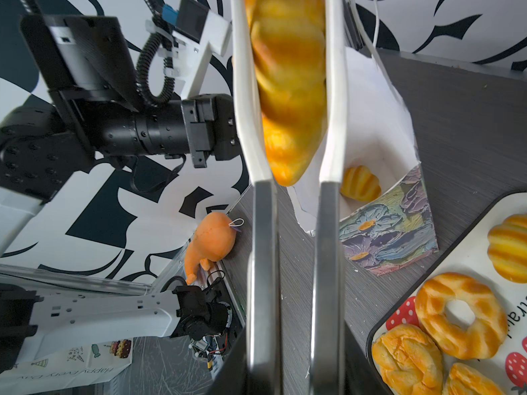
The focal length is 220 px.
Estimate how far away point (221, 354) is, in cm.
51.3
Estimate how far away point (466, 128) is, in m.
0.423
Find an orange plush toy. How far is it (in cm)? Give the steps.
Location: (211, 244)
Edge pixels: (193, 237), (219, 260)
Size in the image = √((219 - 193)² + (260 - 237)²) = 35 px
Actual size ≈ 8.7 cm
Distance from the camera = focal length · actual size / size in the image = 220 · 8.7 / 35 = 54.7 cm
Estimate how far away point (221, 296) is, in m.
0.579
